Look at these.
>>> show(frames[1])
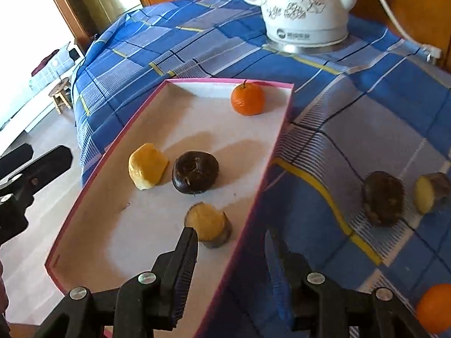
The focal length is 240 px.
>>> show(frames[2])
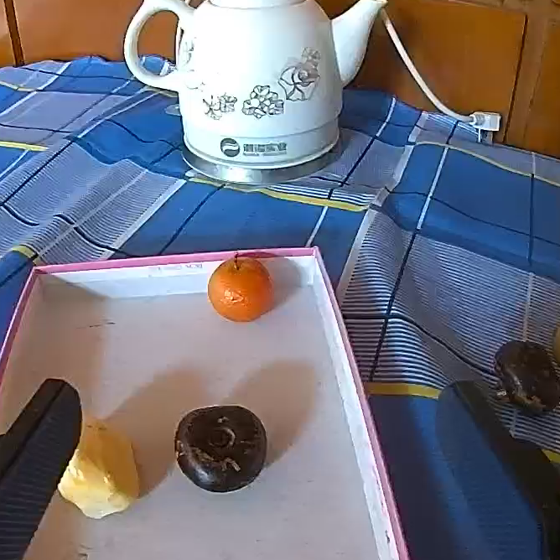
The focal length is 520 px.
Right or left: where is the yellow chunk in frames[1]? left
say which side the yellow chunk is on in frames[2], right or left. left
